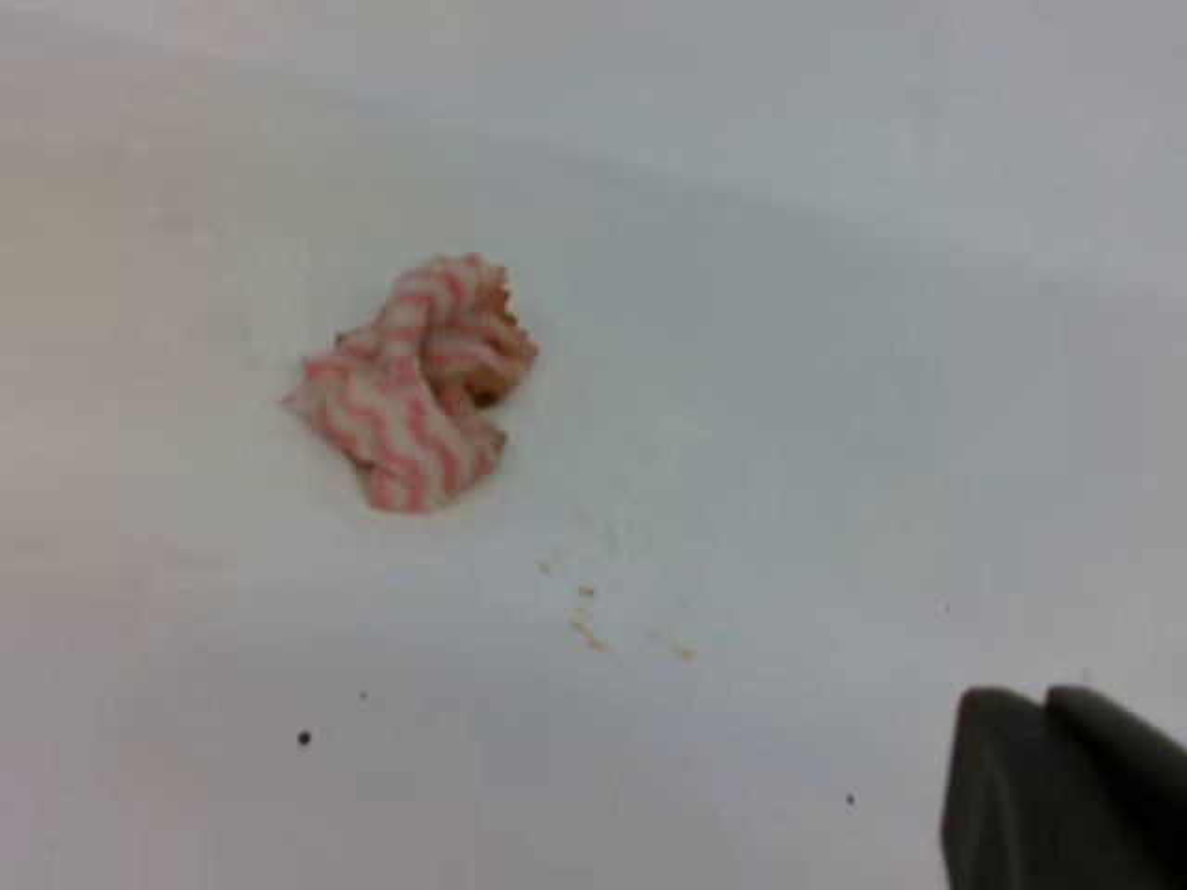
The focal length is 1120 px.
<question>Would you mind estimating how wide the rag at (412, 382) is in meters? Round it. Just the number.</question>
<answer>0.07</answer>
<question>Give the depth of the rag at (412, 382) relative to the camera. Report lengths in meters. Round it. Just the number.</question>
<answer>0.38</answer>
